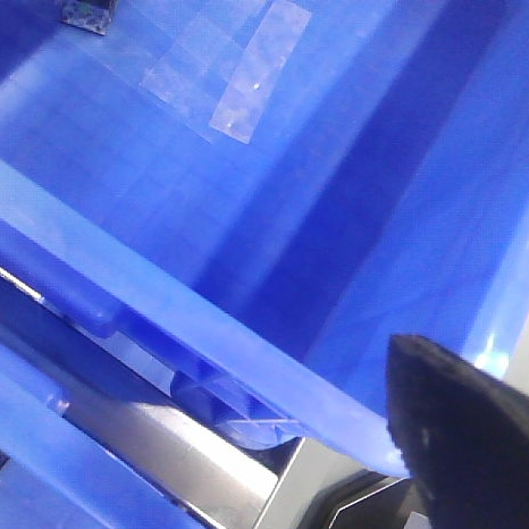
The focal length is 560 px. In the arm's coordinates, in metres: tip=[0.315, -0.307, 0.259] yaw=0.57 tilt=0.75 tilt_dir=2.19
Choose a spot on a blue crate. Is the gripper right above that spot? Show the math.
Blue crate: at (259, 187)
Where the gripper would land: (185, 455)
Error right in the picture ≈ 0.047 m
Error up in the picture ≈ 0.167 m
Picture right, in the arm's axes = (cos(yaw), sin(yaw)) = (cos(0.57), sin(0.57)) = (0.842, 0.540)
Picture up, in the arm's axes = (-sin(yaw), cos(yaw)) = (-0.540, 0.842)
Move = error right * picture right + error up * picture up = 0.047 * (0.842, 0.540) + 0.167 * (-0.540, 0.842) = (-0.051, 0.166) m
Goal = tip + move = (0.315, -0.307) + (-0.051, 0.166) = (0.264, -0.141) m
Length of the move = sqrt((-0.051)^2 + 0.166^2) = 0.174 m
Lined up (within 0.02 m)? 0.174 >= 0.02, so no
